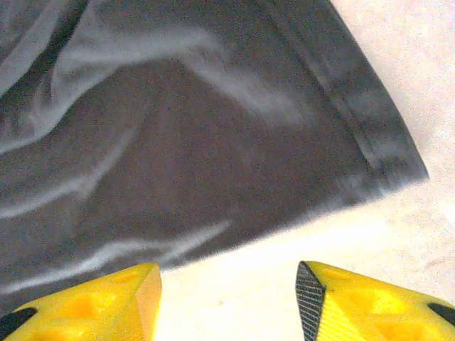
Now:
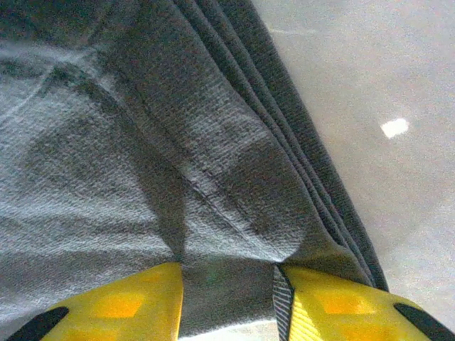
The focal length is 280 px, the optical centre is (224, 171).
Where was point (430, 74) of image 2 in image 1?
out of view
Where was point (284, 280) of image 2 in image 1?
on the gripper
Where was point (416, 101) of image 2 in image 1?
out of view
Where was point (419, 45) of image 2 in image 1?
out of view
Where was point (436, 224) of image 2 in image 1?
out of view
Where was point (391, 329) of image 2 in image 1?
on the gripper
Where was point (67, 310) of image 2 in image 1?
on the gripper
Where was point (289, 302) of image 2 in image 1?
on the gripper
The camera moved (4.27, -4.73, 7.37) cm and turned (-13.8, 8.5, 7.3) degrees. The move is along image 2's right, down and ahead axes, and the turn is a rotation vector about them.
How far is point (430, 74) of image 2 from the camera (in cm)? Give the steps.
In image 1: out of view, so can't triangulate
Depth by eye ≈ 5.4 cm
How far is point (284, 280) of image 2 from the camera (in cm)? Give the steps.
In image 1: it moves with the camera, so can't triangulate
Depth by eye ≈ 7.8 cm
